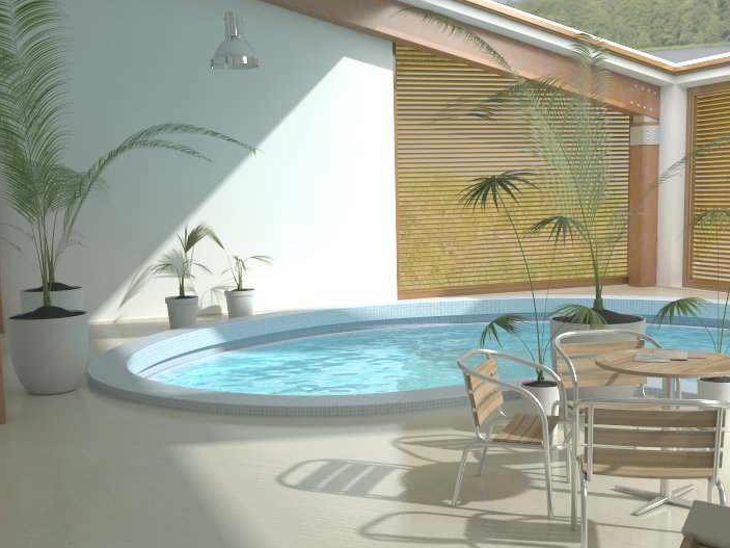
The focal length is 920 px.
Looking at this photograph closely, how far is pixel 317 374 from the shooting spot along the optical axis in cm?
942

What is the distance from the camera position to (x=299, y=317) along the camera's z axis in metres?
11.8

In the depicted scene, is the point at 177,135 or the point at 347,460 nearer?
the point at 347,460

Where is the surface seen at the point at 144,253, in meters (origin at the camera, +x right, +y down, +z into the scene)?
(-2.89, -0.27, 12.02)

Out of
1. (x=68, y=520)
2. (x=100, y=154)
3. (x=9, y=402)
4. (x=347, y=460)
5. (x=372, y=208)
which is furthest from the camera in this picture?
(x=372, y=208)

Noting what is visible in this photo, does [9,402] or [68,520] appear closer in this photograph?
[68,520]

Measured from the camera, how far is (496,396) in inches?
194

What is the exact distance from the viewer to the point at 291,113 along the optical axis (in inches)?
497

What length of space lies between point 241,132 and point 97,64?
2016 mm

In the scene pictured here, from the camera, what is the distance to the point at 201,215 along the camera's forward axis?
1227cm

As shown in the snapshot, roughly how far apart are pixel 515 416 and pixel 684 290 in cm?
991

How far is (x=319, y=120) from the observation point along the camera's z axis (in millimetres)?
12781

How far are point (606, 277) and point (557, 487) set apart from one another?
430 inches

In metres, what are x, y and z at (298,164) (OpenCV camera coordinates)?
(-0.92, -1.49, 12.72)

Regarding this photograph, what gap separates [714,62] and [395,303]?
5.58 m

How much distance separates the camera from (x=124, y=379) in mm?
7677

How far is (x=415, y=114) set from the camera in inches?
544

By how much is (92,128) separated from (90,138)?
0.13m

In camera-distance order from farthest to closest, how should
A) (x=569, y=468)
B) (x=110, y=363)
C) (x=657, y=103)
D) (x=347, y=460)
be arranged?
(x=657, y=103) → (x=110, y=363) → (x=347, y=460) → (x=569, y=468)

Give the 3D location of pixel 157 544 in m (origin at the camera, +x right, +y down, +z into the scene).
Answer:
(-0.96, 1.24, 4.15)

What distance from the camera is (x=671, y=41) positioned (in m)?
19.0

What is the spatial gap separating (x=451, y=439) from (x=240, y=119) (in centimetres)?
754

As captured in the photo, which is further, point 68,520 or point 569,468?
point 569,468
